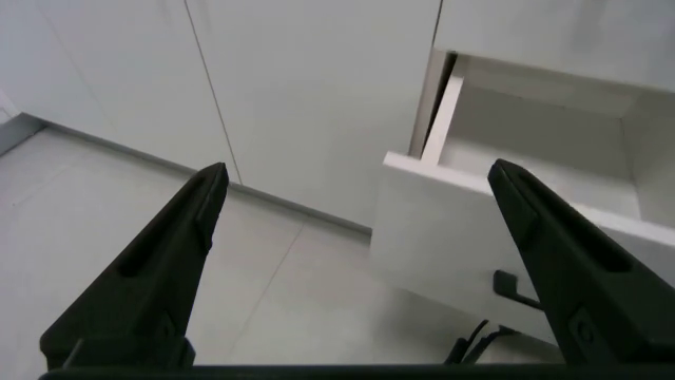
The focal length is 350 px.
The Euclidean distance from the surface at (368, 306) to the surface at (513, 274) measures 43.0cm.
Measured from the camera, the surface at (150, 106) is 74.6cm away.
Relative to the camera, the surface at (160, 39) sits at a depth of 61.2cm.
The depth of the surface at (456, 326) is 70.9cm.
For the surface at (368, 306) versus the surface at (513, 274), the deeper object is the surface at (368, 306).
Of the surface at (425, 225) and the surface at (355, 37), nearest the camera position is the surface at (425, 225).
